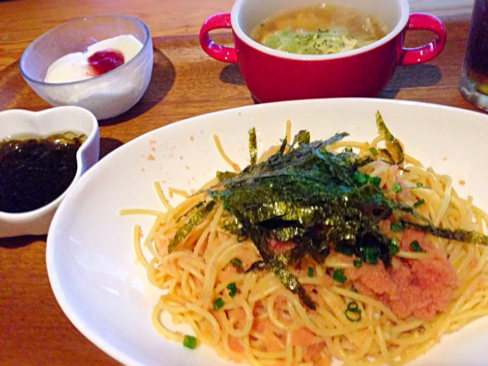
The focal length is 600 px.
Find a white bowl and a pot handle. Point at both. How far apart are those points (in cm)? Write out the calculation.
White bowl: at (100, 86), depth ~ 38.0 cm
Pot handle: at (426, 48), depth ~ 36.2 cm
Offset in the image plane ~ 20.3 cm
Depth offset = 38.0 - 36.2 = 1.8 cm
Straight-line distance = sqrt(offset in the image plane**2 + depth offset**2) = sqrt(20.3**2 + 1.8**2) = 20.4 cm
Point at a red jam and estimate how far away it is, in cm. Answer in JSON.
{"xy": [105, 61], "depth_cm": 40.3}
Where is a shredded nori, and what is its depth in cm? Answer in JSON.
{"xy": [191, 224], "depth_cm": 31.4}
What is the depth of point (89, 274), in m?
0.304
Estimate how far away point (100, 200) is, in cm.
32.8
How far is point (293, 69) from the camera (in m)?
0.346
